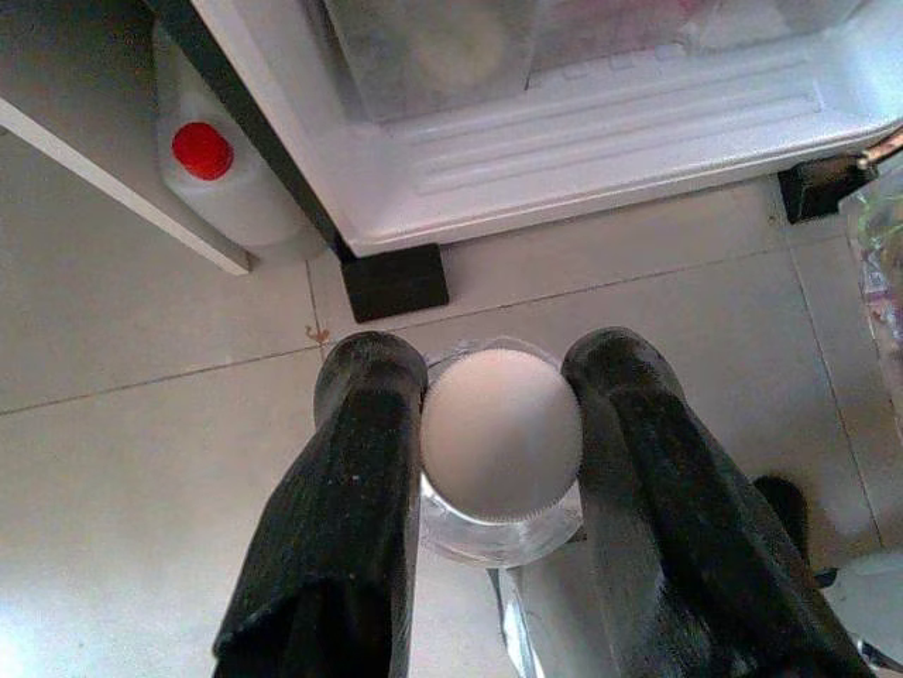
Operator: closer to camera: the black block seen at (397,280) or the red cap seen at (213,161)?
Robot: The red cap.
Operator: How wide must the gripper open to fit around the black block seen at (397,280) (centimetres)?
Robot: 6.8 cm.
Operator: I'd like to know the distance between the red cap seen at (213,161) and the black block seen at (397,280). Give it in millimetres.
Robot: 237 mm.
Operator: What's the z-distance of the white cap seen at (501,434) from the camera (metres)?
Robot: 0.089 m.
